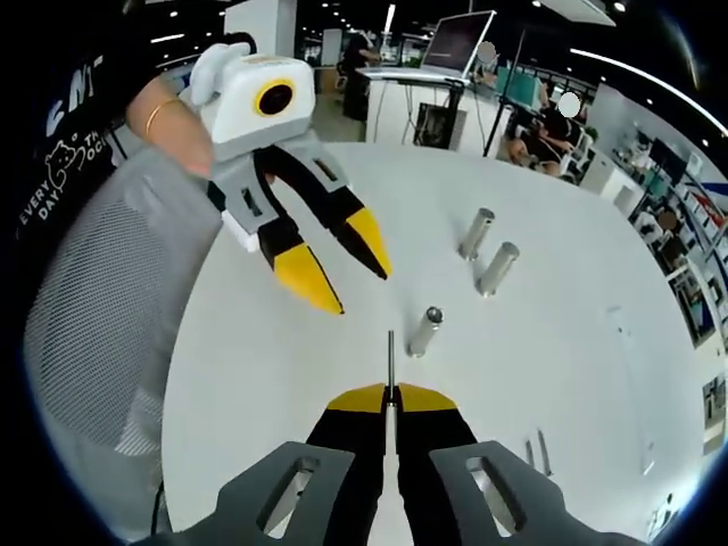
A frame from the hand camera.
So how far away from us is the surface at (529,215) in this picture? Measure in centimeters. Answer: ~36.4 cm.
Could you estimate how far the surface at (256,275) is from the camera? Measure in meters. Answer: ~0.236 m.
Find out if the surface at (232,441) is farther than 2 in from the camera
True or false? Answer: True.
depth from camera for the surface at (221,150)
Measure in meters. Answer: ~0.112 m.
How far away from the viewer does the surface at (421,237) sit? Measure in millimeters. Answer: ~293 mm.
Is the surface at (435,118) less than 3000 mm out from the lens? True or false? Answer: True.
